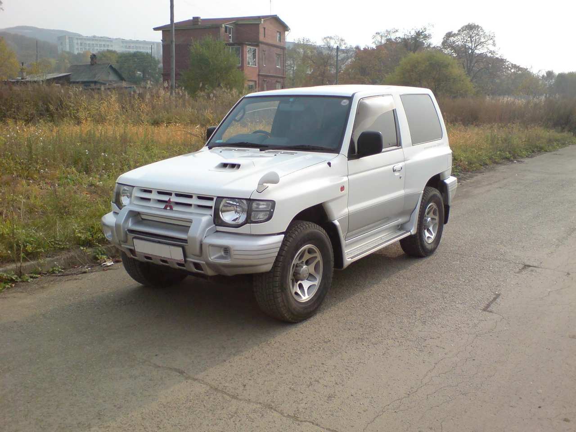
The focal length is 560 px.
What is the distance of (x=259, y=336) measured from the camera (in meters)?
4.44

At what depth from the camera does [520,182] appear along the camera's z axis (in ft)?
41.2

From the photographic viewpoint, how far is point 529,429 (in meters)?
3.16

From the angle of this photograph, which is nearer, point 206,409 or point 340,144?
point 206,409

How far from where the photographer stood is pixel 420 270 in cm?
615

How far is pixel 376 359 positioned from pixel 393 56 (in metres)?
74.4

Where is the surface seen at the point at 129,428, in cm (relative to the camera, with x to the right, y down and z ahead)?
(-89, 120, 316)

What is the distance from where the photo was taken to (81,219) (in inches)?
271

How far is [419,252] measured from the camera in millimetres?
6473

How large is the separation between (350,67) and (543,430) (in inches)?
3021

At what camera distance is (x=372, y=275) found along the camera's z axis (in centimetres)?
598

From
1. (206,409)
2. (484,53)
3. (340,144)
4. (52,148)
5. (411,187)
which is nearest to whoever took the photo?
(206,409)

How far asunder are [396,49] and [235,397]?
75394mm

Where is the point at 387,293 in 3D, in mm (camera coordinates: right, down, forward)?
(959, 746, 5430)

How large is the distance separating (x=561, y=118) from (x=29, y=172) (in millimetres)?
25565

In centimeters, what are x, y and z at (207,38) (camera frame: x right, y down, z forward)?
(-761, -1683, 5325)

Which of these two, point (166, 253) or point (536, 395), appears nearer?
point (536, 395)

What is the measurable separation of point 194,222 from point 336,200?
1.34 meters

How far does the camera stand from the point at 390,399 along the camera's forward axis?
3.50 meters

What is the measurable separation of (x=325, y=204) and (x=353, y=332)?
1089 millimetres

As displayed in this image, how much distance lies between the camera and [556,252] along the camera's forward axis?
22.2 feet

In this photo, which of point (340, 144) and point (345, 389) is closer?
point (345, 389)

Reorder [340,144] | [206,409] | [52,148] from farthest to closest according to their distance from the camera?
1. [52,148]
2. [340,144]
3. [206,409]
